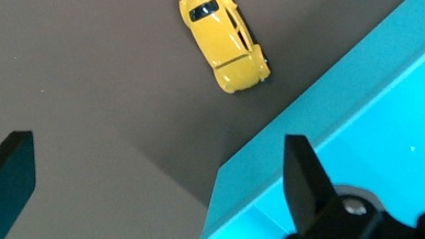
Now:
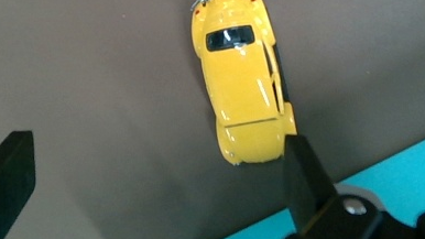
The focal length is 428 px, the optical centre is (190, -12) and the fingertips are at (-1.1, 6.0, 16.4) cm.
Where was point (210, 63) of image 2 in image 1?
[196, 29]
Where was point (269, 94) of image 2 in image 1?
[237, 40]
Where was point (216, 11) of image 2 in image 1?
out of view
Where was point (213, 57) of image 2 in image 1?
[197, 25]
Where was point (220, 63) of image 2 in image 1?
[202, 28]
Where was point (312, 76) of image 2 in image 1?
[268, 23]
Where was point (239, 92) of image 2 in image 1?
[219, 44]
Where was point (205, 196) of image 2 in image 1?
[220, 121]
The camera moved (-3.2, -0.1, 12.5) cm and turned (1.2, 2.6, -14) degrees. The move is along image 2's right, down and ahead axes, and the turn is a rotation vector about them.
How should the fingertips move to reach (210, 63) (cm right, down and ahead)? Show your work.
Match in image 1: (196, 29)
Lens distortion: small
Without the rotation = (196, 29) rotated by (-1.2, -2.6, 14) degrees = (166, 36)
Disparity in x = 166 - 210 = -44 px
Pixels from centre = 166 - 190 = -24 px
Depth = (focal length · move right - pixels from centre · move ahead) / disparity = (428 · (-3.2) - (-24) · 12.5) / (-44) = (-1369.6 - (-300)) / (-44) = -1069.6 / (-44) = 24.3 cm
Right of the camera = (x - centre x) · depth / focal length = (210 - 190) · 24.3 / 428 = 1.1 cm
Down from the camera = (y - centre y) · depth / focal length = (63 - (-12)) · 24.3 / 428 = 4.3 cm
Offset = (right, down, depth) - fingertips = (1.1, 4.3, 24.3) - (-1.1, 6.0, 16.4) = (2.2, -1.7, 7.9) cm
Would the fingertips close on that exact spot? no
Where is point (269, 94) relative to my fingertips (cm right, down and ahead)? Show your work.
Match in image 1: (237, 40)
Lens distortion: small
Without the rotation = (237, 40) rotated by (-1.2, -2.6, 14) degrees = (203, 56)
Disparity in x = 203 - 269 = -66 px
Pixels from centre = 203 - 190 = 13 px
Depth = (focal length · move right - pixels from centre · move ahead) / disparity = (428 · (-3.2) - 13 · 12.5) / (-66) = (-1369.6 - 162.5) / (-66) = -1532.1 / (-66) = 23.2 cm
Right of the camera = (x - centre x) · depth / focal length = (269 - 190) · 23.2 / 428 = 4.3 cm
Down from the camera = (y - centre y) · depth / focal length = (94 - (-12)) · 23.2 / 428 = 5.7 cm
Offset = (right, down, depth) - fingertips = (4.3, 5.7, 23.2) - (-1.1, 6.0, 16.4) = (5.4, -0.3, 6.8) cm
Would the fingertips close on that exact spot? no
